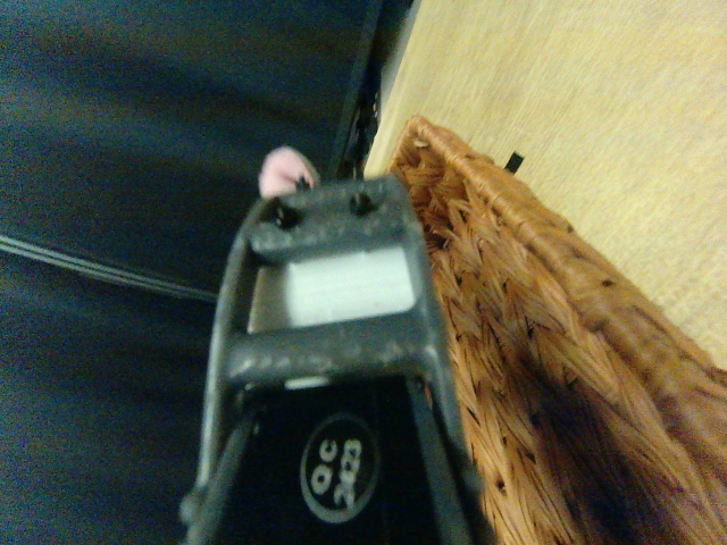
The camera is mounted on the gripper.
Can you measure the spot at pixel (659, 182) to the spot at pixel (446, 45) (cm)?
26.0 cm
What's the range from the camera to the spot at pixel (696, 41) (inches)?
4.9 in
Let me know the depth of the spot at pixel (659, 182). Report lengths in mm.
134 mm
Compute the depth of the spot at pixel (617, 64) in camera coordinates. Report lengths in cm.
15.8 cm
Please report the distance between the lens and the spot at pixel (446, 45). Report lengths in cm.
32.8 cm
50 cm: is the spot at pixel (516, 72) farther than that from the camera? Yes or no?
No
